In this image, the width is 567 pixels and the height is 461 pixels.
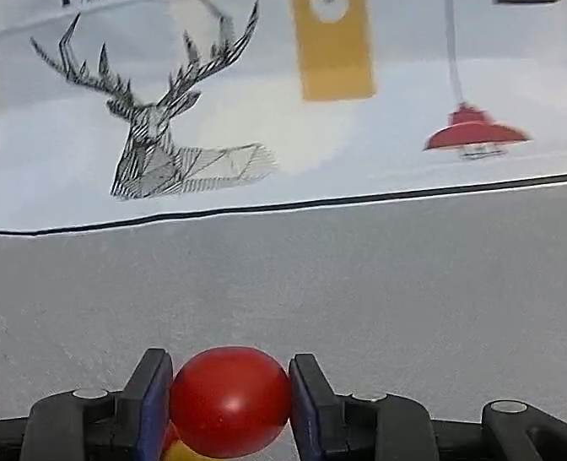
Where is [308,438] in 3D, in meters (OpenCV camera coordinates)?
(0.005, 0.037, 0.110)

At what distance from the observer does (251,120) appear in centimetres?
51.1

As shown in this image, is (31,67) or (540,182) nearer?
(540,182)

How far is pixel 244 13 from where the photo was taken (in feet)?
1.655

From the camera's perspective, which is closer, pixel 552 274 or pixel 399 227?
pixel 552 274

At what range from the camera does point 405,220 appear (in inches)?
16.29

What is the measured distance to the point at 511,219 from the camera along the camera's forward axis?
0.402m

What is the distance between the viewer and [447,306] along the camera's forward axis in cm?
35.8

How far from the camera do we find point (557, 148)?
0.448 m

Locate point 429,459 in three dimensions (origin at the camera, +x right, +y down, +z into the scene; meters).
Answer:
(0.020, 0.031, 0.082)

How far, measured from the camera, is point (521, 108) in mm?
490

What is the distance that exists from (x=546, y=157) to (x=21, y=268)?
1.266ft

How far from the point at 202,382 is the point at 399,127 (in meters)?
0.384

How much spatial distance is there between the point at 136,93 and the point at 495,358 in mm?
372

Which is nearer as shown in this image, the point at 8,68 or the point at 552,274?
the point at 552,274

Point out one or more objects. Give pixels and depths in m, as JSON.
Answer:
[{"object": "glossy red tomato", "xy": [229, 401], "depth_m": 0.134}]

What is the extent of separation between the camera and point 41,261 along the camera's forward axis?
41.6 cm

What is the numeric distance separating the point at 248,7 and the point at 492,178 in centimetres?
24.0
